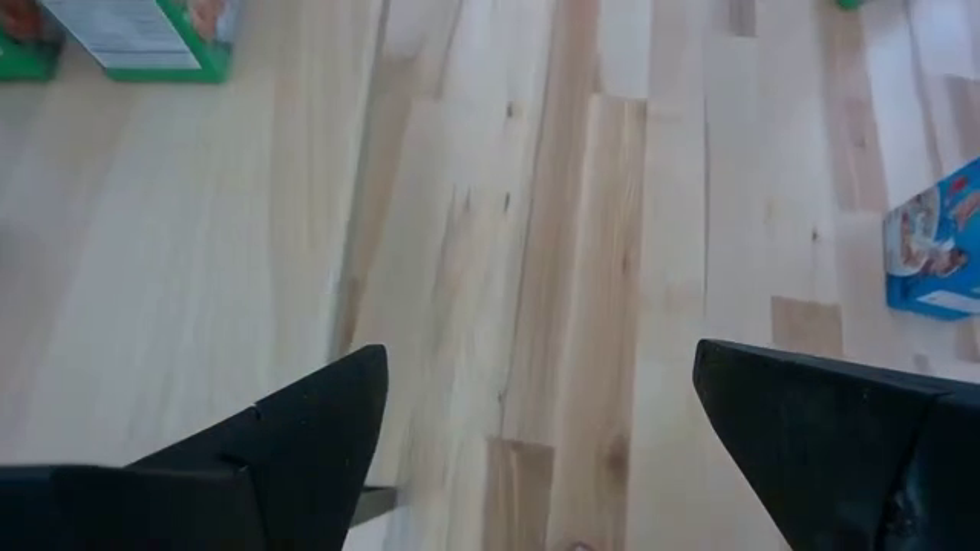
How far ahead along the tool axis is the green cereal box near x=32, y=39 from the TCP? 0.105m
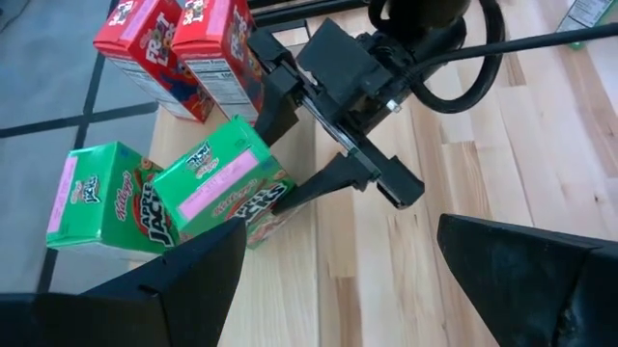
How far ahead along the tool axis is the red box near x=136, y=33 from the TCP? 0.195m
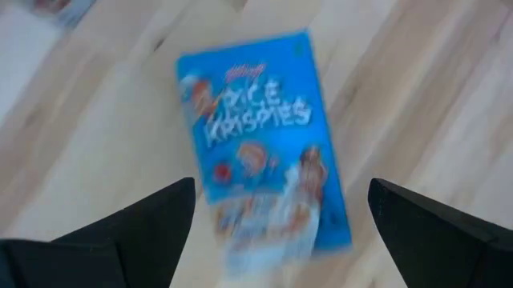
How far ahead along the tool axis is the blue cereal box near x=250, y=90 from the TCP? 0.047m
